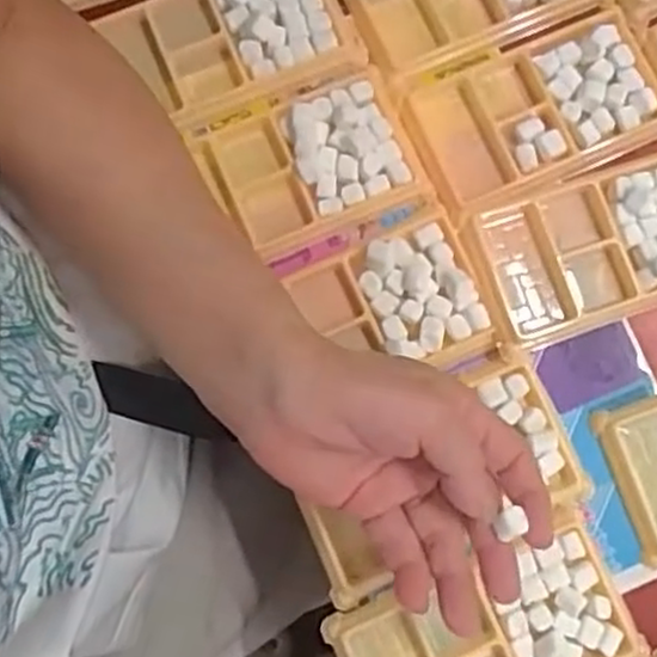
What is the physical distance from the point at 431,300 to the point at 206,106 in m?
0.158

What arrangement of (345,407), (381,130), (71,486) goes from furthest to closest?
(381,130) > (71,486) > (345,407)

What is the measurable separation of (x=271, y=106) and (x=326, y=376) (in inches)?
7.45

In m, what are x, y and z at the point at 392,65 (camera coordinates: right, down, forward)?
(0.035, -0.142, 0.455)

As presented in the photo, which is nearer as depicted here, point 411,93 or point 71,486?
point 71,486

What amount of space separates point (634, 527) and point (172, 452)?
0.822 ft

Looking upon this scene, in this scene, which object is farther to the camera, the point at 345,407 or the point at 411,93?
the point at 411,93

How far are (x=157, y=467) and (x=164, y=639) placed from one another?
0.390 ft

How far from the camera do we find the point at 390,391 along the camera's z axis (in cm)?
33.4

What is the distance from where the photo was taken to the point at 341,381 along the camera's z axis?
33.3cm

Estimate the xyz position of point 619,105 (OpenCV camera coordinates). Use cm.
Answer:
(15.7, -12.0, 44.2)

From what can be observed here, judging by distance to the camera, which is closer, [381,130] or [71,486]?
[71,486]

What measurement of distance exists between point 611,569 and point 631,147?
219 millimetres

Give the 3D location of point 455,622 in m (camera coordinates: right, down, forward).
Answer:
(0.054, 0.123, 0.358)

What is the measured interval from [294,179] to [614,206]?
167 millimetres

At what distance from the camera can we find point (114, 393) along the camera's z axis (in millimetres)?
439

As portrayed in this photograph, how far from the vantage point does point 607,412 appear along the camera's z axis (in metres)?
0.427

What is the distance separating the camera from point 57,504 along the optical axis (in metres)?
0.390

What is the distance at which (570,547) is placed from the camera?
410mm

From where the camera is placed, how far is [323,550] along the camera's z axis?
1.382 ft

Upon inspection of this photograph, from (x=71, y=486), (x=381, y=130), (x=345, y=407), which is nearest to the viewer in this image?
(x=345, y=407)

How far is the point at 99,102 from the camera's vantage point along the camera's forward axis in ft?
1.195

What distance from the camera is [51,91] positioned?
1.182 feet
